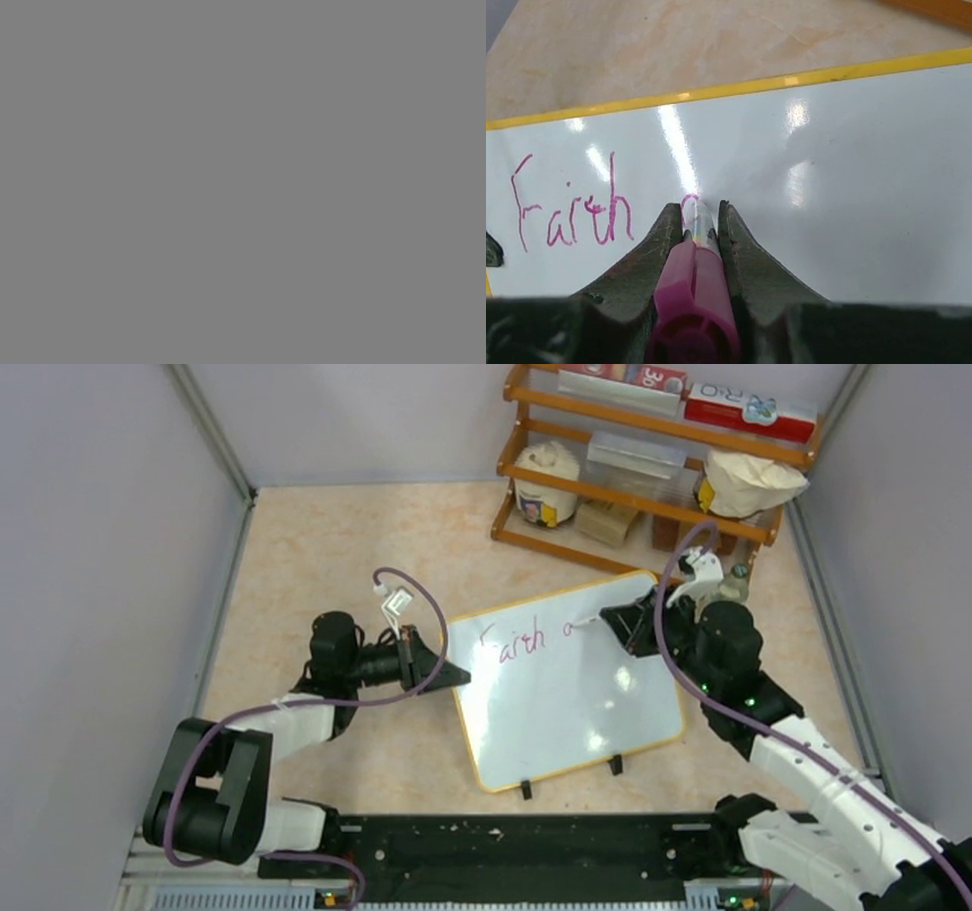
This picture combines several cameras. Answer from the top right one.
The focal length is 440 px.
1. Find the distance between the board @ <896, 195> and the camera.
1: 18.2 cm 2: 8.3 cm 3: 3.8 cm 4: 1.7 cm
1
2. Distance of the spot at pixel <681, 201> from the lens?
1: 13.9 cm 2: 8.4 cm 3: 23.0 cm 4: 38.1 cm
3
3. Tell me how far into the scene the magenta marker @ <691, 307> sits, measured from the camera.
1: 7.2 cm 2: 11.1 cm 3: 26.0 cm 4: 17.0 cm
1
